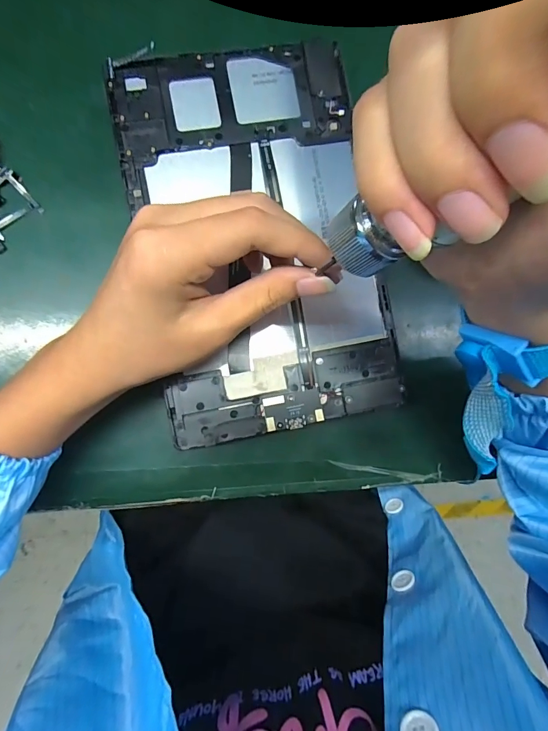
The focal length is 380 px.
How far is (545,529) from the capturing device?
20.6cm

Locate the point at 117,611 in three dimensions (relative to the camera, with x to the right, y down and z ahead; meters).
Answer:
(-0.126, 0.199, 0.305)

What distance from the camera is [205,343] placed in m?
0.174

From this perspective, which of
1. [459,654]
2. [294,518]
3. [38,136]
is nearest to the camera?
[459,654]

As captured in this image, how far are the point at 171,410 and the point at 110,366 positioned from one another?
0.060 metres

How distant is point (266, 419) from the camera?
232mm

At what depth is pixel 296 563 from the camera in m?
0.326

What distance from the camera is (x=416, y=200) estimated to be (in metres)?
0.095

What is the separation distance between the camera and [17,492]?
19.3 cm

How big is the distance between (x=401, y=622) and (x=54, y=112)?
427 millimetres

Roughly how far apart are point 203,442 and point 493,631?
0.215 metres

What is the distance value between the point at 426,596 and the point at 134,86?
39.3 centimetres

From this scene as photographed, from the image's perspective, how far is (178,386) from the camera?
0.227 m

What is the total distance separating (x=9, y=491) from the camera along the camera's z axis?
0.617ft

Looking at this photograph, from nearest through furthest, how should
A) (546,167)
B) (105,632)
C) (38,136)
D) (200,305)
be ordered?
1. (546,167)
2. (200,305)
3. (38,136)
4. (105,632)

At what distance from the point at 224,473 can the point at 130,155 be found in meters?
0.210

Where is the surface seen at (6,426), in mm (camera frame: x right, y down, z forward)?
(-129, 29, 181)

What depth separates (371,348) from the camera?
24.0 cm

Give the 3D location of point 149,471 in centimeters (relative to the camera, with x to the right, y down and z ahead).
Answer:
(-8.4, 7.1, 25.2)

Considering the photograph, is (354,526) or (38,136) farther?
(354,526)

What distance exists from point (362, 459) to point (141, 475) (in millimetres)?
152

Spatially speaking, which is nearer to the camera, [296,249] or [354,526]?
[296,249]

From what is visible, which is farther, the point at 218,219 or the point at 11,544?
the point at 11,544
